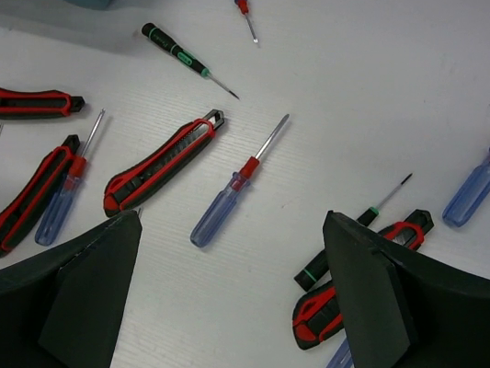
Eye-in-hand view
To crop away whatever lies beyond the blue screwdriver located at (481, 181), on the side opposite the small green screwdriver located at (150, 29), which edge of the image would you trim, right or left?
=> right
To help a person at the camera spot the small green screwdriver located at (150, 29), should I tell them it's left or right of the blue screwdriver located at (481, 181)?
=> left
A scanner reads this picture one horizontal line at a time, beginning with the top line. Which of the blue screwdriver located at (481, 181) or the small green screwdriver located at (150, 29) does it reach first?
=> the small green screwdriver
